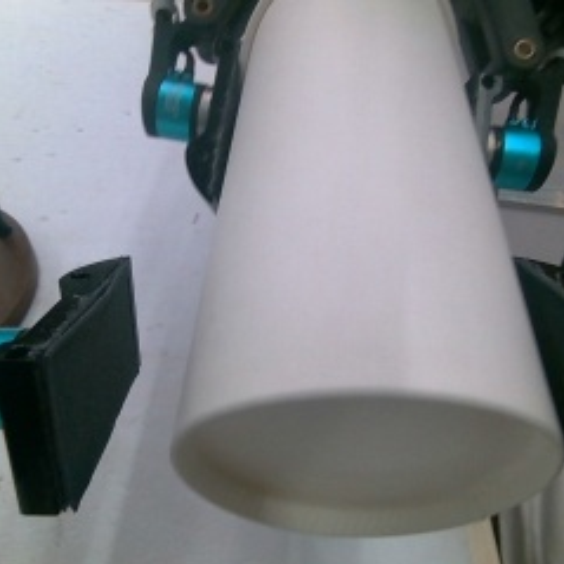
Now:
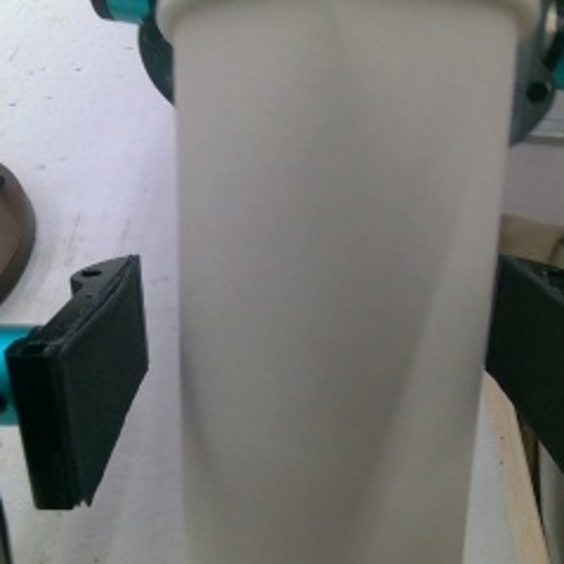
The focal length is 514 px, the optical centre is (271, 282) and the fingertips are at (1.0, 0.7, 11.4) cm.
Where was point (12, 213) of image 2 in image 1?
[18, 260]
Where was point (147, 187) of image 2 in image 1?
[143, 240]
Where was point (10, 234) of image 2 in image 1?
[15, 280]
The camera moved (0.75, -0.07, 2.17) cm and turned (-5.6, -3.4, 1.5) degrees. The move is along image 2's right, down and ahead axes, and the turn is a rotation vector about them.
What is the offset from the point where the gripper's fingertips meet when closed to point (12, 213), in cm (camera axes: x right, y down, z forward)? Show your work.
In image 1: (18, 260)
Lens distortion: small
Corrected for the turn = (18, 260) rotated by (5.6, 3.4, -1.5) degrees = (52, 217)
Shift in x = 52 − 12 = 40 px
Pixels from centre = 52 − 271 = -219 px
Depth = (focal length × move right − pixels from centre × move ahead) / shift = (514 × 0.75 − (-219) × 2.17) / 40 = (385.5 − (-475.23)) / 40 = 860.73 / 40 = 21.5 cm
Right of the camera = (x − centre x) × depth / focal length = (12 − 271) × 21.5 / 514 = -10.8 cm
Down from the camera = (y − centre y) × depth / focal length = (213 − 282) × 21.5 / 514 = -2.9 cm
From the fingertips = (right, down, depth) − fingertips = (-10.8, -2.9, 21.5) − (1.0, 0.7, 11.4) = (-11.8, -3.6, 10.1) cm
Between the fingers? no
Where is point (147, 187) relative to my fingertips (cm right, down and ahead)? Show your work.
In image 1: (143, 240)
Lens distortion: small
Corrected for the turn = (143, 240) rotated by (5.6, 3.4, -1.5) degrees = (172, 193)
Shift in x = 172 − 147 = 25 px
Pixels from centre = 172 − 271 = -99 px
Depth = (focal length × move right − pixels from centre × move ahead) / shift = (514 × 0.75 − (-99) × 2.17) / 25 = (385.5 − (-214.83)) / 25 = 600.33 / 25 = 24.0 cm
Right of the camera = (x − centre x) × depth / focal length = (147 − 271) × 24.0 / 514 = -5.8 cm
Down from the camera = (y − centre y) × depth / focal length = (187 − 282) × 24.0 / 514 = -4.4 cm
From the fingertips = (right, down, depth) − fingertips = (-5.8, -4.4, 24.0) − (1.0, 0.7, 11.4) = (-6.8, -5.1, 12.6) cm
Between the fingers? no
